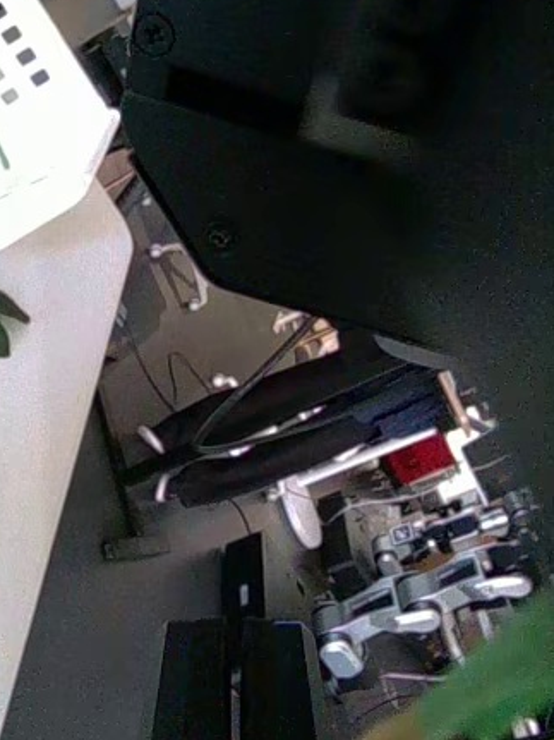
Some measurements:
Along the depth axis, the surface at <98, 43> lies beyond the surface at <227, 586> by 1.57 meters.
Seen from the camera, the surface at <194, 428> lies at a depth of 2.37 meters.
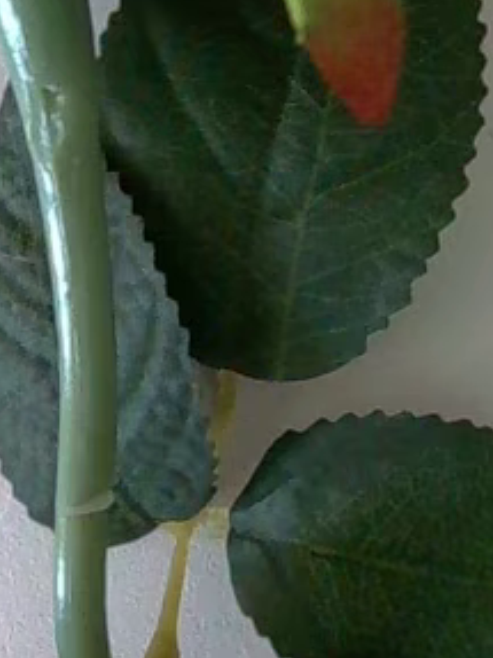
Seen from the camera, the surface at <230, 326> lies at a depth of 0.11 meters.
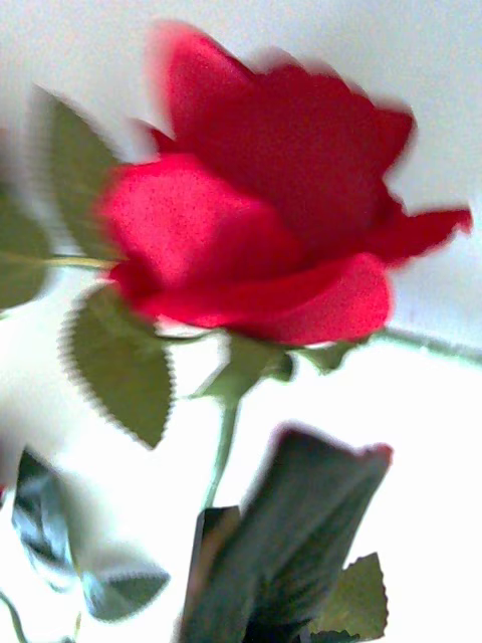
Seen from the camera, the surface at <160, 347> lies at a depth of 0.13 meters.
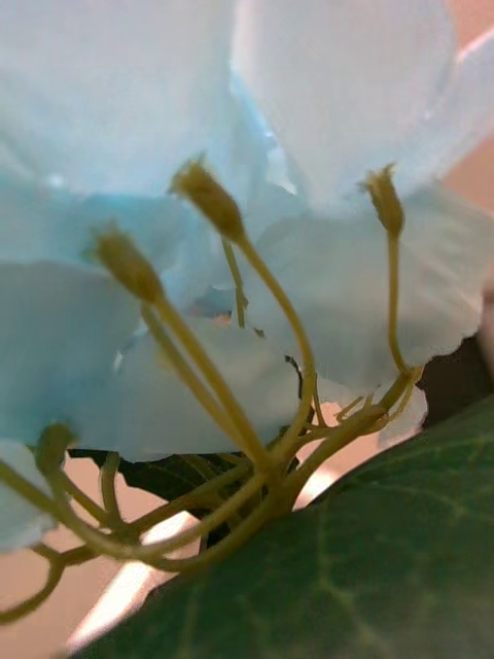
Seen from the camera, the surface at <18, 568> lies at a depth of 0.24 meters.
